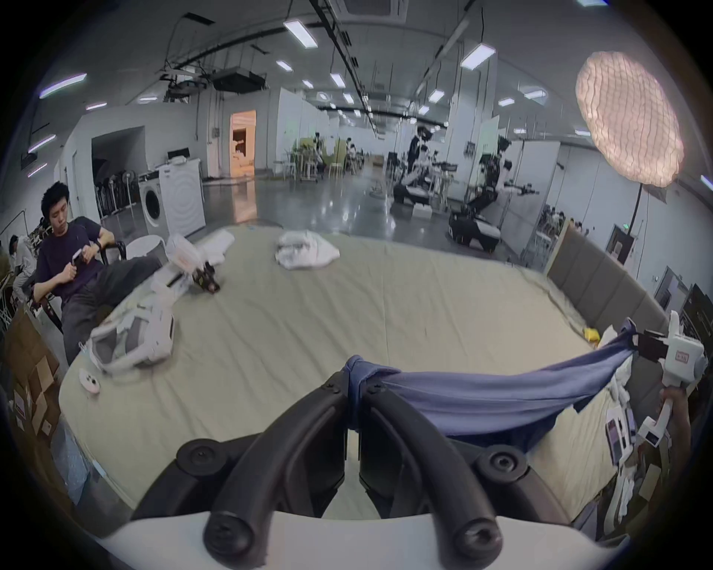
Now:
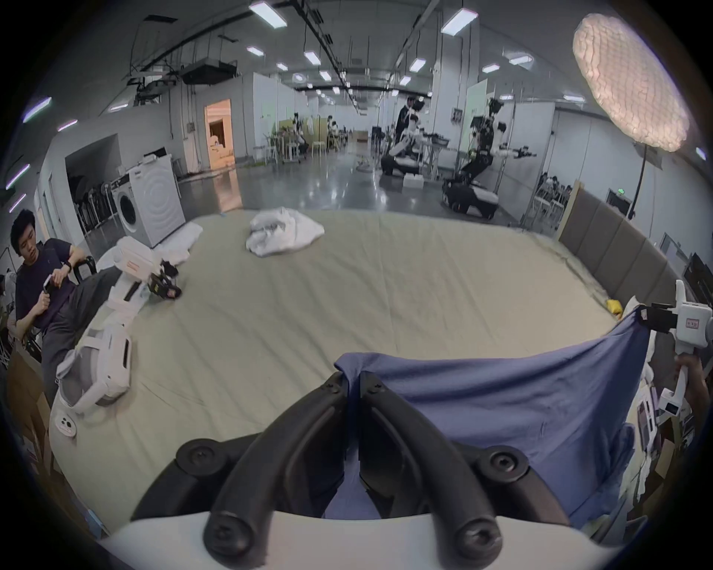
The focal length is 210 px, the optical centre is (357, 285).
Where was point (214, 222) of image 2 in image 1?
[244, 233]
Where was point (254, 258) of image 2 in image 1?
[282, 269]
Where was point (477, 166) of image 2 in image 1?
[482, 201]
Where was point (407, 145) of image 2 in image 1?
[419, 175]
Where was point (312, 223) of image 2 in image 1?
[331, 247]
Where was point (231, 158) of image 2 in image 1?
[251, 168]
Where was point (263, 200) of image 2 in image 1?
[277, 213]
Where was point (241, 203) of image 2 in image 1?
[257, 213]
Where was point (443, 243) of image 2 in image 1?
[436, 272]
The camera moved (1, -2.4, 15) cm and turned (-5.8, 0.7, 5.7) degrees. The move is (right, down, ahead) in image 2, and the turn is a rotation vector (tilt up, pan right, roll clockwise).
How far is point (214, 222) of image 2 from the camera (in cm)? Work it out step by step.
In image 1: (244, 233)
Lens distortion: too large to triangulate
Depth ≈ 73.2 cm
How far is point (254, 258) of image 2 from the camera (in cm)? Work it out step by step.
In image 1: (282, 269)
Lens distortion: too large to triangulate
Depth ≈ 53.2 cm
